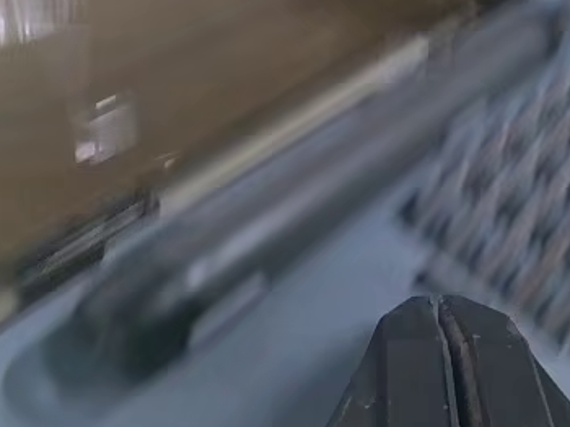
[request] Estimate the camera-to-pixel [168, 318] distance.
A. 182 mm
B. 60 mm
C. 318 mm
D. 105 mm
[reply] D
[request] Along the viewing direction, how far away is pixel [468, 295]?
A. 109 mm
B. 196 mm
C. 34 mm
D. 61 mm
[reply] A
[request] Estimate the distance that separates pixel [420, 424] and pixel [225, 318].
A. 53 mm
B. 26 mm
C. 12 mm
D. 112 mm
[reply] A
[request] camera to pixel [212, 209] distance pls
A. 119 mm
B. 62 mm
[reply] A
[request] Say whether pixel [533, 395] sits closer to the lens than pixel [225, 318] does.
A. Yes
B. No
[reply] A
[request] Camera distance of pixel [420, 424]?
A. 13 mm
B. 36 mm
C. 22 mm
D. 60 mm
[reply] D
